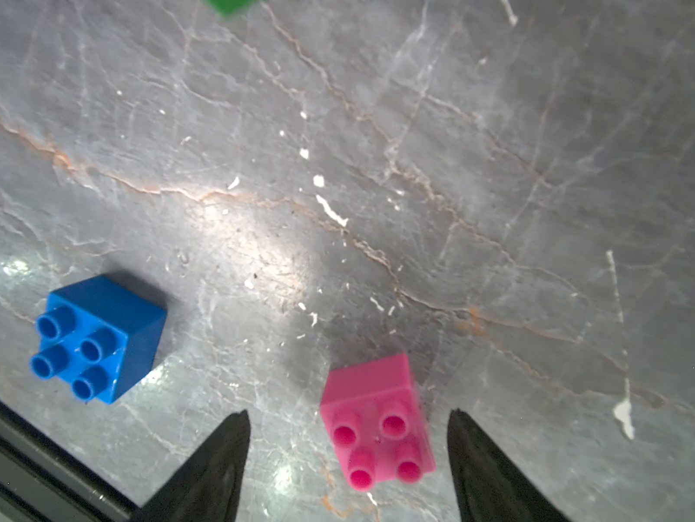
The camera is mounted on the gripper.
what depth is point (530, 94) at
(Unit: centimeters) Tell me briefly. 8.5 centimeters.
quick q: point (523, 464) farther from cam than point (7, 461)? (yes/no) no
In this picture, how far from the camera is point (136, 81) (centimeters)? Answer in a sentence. It's 9.9 centimeters away.
